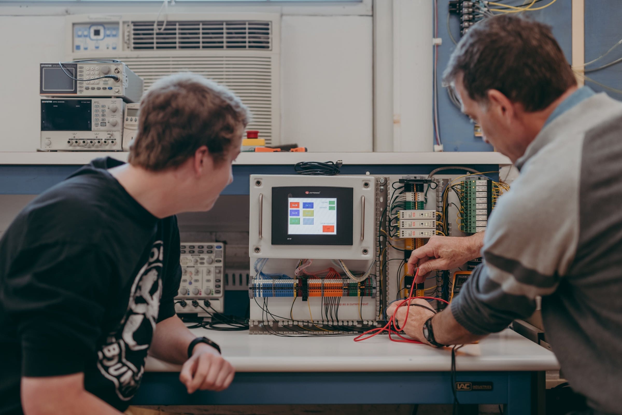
How far back from the lens is the coiled black cable near (318, 168), in metres? Roughly is fine. Tell me briefly. -> It's roughly 2.0 m from the lens.
Which is nearest the camera out of the surface at (592, 2) and the white workbench top near (369, 353)? Tell me briefly. -> That would be the white workbench top near (369, 353).
Which sits further from the lens, the surface at (521, 96) or the surface at (450, 6)? Tell me briefly. -> Farther: the surface at (450, 6)
Estimate how far the white workbench top near (369, 353) lies from the coiled black cable near (318, 168) in the physical scene. I need it in metres. Roughly is fine. Tell me briefly. -> Close to 0.7 m.
How far off is the surface at (58, 143) from whoever took this picture, in metres? Roughly is fine. Tell me briefly. -> 2.1 m.
Estimate how far the surface at (521, 96) lies from the surface at (592, 2) in the physical scene. I need it in metres. Roughly is fine. Tell me briefly. -> It comes to 1.8 m.
